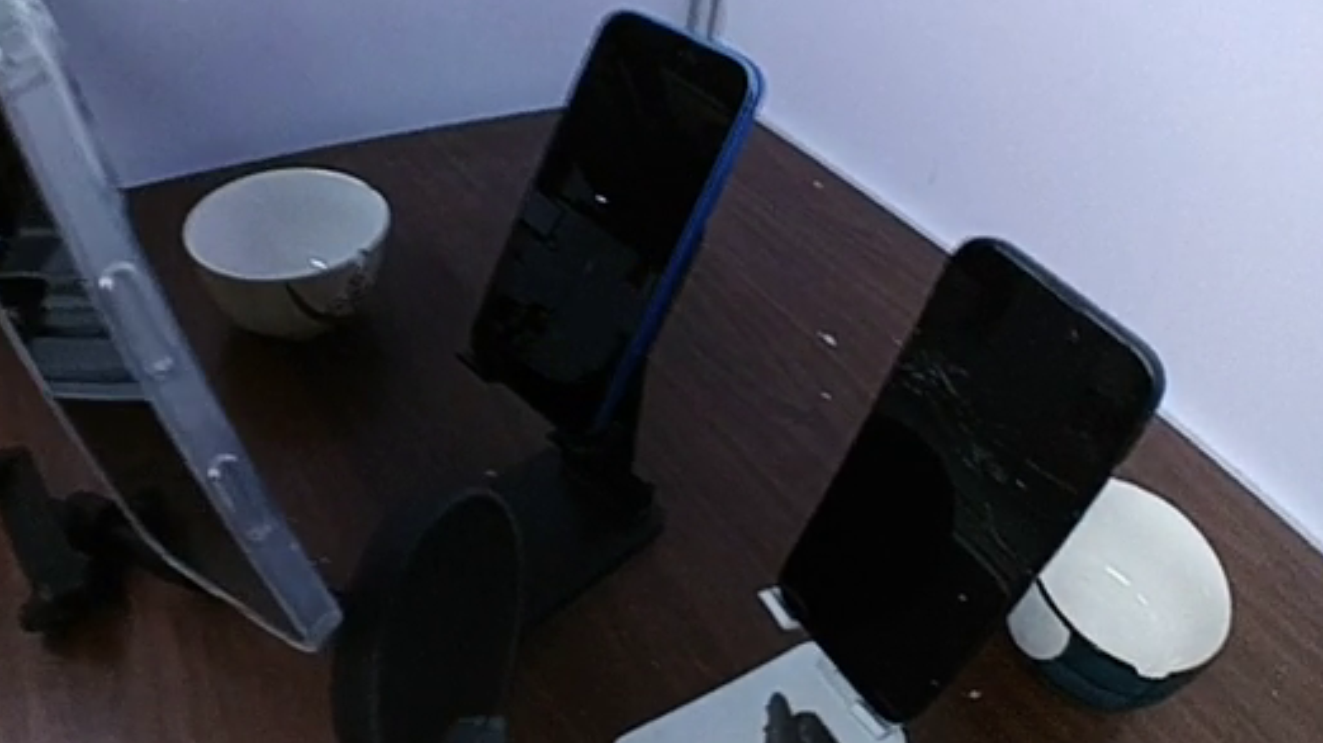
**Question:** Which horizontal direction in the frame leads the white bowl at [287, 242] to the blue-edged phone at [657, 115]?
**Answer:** right

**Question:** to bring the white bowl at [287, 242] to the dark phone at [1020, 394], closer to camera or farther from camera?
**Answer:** closer

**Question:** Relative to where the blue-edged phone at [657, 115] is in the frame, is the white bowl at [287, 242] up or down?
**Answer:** down

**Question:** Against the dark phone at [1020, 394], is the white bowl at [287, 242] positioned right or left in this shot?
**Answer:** left

